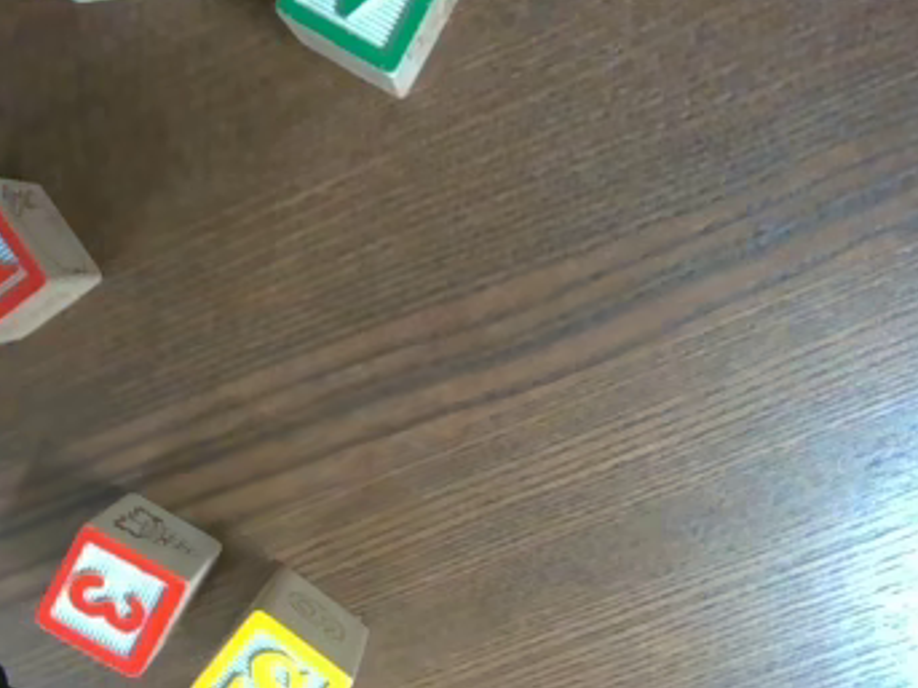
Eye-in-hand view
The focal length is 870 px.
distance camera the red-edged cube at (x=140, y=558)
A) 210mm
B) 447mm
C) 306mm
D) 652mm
A)
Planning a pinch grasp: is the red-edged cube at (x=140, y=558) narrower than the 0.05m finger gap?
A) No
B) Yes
B)
